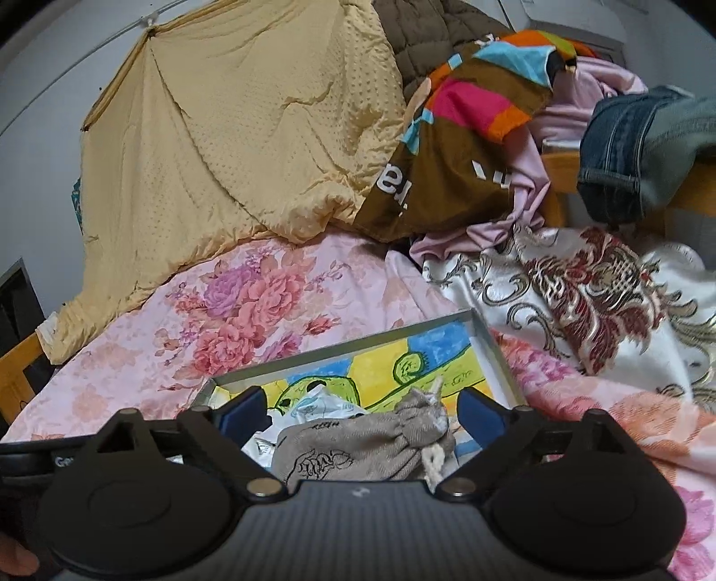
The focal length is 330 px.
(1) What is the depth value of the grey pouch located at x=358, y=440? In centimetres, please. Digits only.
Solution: 18.6
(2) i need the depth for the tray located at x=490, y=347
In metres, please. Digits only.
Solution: 0.300
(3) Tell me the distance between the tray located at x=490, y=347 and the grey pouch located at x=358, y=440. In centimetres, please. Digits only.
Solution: 17.4
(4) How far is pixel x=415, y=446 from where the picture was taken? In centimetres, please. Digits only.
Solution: 17.1
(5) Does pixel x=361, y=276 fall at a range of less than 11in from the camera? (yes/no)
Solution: no
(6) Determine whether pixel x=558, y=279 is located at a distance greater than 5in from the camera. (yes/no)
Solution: yes
